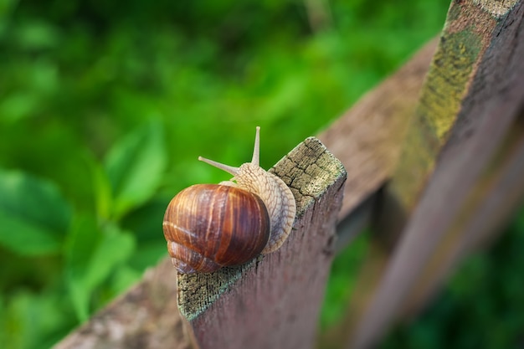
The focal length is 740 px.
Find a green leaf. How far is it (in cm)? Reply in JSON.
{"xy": [93, 259], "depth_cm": 32.5}
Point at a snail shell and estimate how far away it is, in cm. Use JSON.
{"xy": [229, 218], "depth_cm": 24.9}
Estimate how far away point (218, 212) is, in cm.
24.9
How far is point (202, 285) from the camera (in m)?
0.237
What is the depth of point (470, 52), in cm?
24.0
